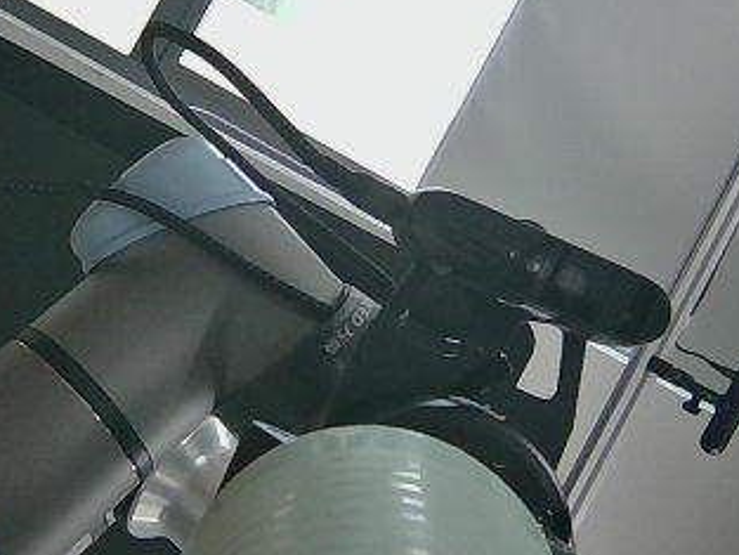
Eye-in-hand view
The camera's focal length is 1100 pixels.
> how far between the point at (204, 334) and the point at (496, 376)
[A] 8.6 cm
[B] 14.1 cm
[B] 14.1 cm
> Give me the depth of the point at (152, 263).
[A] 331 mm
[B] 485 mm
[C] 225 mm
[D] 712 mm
[B] 485 mm
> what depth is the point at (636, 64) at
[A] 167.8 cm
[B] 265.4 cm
[B] 265.4 cm
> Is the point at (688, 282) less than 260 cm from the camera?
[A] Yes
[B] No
[A] Yes
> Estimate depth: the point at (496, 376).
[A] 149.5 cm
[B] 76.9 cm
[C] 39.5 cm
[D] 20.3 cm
[C] 39.5 cm
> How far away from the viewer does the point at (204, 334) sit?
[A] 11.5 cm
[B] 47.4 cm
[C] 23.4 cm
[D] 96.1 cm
[B] 47.4 cm
